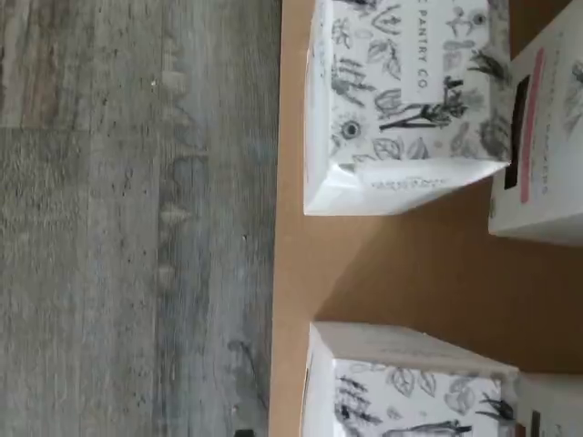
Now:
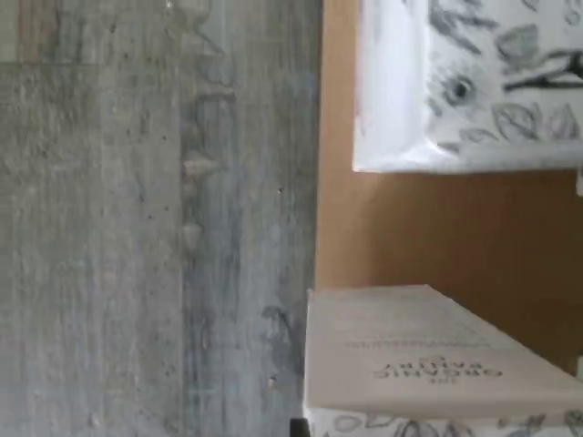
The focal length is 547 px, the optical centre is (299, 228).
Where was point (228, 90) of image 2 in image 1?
[201, 153]
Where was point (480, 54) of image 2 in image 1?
[364, 106]
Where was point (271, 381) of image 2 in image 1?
[233, 410]
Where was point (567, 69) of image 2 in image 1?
[420, 115]
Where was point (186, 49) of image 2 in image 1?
[166, 119]
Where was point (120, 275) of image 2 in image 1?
[100, 312]
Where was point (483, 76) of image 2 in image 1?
[366, 121]
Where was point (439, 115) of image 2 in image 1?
[338, 145]
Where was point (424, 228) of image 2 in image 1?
[364, 263]
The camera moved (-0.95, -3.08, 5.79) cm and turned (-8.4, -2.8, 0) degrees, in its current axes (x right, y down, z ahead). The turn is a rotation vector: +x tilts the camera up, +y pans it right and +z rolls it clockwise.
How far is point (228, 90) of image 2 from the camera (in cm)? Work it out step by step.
Match in image 1: (201, 153)
Lens distortion: small
With the camera's turn undone = (201, 153) rotated by (8.4, 2.8, 0) degrees = (226, 70)
Parallax in y = 70 - 90 = -20 px
Pixels from centre = 70 - 228 = -158 px
Depth = (focal length · move down - pixels from centre · move ahead) / parallax = (547 · (-3.08) - (-158) · 5.79) / (-20) = (-1684.76 - (-914.82)) / (-20) = -769.94 / (-20) = 38.5 cm
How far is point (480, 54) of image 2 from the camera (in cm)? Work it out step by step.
Match in image 1: (364, 106)
Lens distortion: small
With the camera's turn undone = (364, 106) rotated by (8.4, 2.8, 0) degrees = (395, 17)
Parallax in x = 395 - 480 = -85 px
Pixels from centre = 395 - 299 = 96 px
Depth = (focal length · move right - pixels from centre · move ahead) / parallax = (547 · (-0.95) - 96 · 5.79) / (-85) = (-519.65 - 555.84) / (-85) = -1075.49 / (-85) = 12.7 cm
